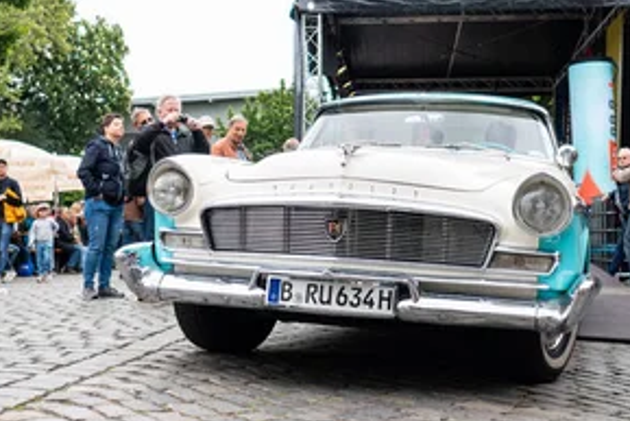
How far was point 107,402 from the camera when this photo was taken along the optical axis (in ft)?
13.0

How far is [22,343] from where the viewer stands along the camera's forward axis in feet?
18.9

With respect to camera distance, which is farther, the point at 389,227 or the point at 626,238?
the point at 626,238

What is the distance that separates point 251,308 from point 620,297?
5468 millimetres

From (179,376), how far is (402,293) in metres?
1.15

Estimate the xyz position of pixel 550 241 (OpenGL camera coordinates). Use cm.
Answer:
(105, -13, -436)

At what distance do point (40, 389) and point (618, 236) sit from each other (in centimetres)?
913

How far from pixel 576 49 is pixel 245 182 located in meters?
9.85

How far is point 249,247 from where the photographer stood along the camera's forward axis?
15.4 ft

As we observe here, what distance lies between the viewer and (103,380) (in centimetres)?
447

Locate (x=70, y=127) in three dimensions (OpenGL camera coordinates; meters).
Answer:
(-12.31, 4.19, -49.25)

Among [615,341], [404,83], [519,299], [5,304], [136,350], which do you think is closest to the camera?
[519,299]

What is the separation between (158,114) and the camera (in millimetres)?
8924

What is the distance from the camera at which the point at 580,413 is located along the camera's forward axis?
4.19 m

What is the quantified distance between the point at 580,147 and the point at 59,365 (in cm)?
878

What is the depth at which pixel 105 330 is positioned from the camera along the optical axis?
21.1 feet

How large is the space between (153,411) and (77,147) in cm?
4868

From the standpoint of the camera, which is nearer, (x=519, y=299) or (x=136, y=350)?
(x=519, y=299)

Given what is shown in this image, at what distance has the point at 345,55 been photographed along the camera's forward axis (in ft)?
46.8

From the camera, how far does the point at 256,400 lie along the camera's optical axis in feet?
13.7

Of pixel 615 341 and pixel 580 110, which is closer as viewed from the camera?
pixel 615 341

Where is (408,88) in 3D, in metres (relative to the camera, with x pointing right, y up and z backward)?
(1.59, 2.08, -16.56)

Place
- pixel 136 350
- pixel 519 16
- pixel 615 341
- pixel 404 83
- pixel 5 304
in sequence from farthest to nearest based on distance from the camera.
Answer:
pixel 404 83 → pixel 519 16 → pixel 5 304 → pixel 615 341 → pixel 136 350
